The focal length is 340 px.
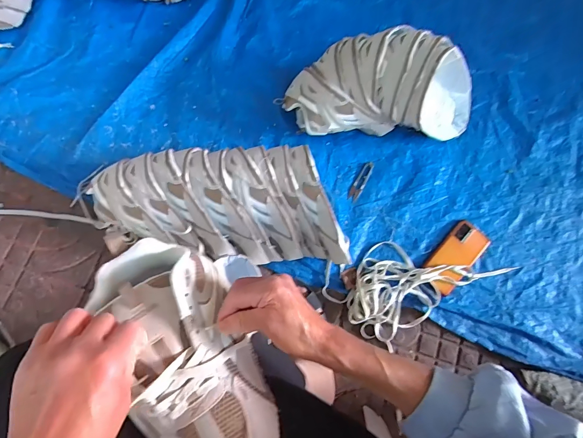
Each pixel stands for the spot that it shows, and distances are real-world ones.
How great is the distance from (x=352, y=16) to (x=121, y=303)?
34.39 inches

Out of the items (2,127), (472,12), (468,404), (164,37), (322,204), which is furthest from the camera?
(472,12)

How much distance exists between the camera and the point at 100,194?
582 mm

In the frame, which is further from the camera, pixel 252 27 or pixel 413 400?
pixel 252 27

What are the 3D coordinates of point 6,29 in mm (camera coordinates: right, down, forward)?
(-653, -433, 751)

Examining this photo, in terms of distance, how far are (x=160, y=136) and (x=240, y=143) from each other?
180mm

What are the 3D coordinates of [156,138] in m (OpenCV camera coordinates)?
(-0.303, -0.179, 0.749)

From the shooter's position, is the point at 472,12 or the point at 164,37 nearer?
the point at 164,37

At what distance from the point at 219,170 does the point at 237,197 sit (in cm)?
5.5

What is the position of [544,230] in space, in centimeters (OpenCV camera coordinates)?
(55.6, 2.4, 79.5)

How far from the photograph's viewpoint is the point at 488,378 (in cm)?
31.2

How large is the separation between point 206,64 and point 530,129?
766 mm

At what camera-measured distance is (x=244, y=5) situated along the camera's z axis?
33.44 inches

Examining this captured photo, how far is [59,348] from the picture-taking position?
0.217 m

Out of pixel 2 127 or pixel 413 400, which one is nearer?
pixel 413 400

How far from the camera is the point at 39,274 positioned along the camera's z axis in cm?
64.8

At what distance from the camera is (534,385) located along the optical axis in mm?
689

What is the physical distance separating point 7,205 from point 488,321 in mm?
1010

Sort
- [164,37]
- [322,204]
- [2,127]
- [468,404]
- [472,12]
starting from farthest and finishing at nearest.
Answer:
[472,12] → [164,37] → [2,127] → [322,204] → [468,404]

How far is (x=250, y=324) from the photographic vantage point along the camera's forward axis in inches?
12.17

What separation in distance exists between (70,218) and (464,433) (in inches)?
28.68

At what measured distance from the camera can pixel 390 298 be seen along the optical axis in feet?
2.306

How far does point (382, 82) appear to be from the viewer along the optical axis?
0.659m
